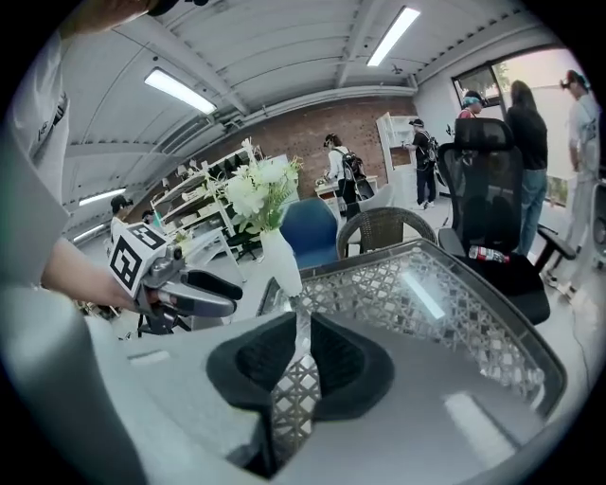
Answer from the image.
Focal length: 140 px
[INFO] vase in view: yes
